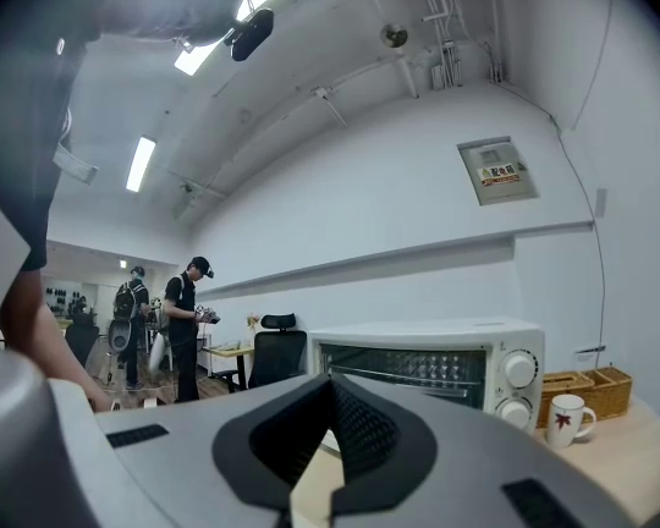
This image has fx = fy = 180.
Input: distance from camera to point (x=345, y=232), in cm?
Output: That's 153.5 cm.
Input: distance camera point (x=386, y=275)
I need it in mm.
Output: About 1409 mm.
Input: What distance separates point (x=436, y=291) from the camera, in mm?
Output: Maybe 1189 mm.
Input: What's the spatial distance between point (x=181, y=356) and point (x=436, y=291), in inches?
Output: About 80.6 in apart.
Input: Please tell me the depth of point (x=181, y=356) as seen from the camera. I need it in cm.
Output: 114.5 cm.
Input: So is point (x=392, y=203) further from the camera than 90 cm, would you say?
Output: yep
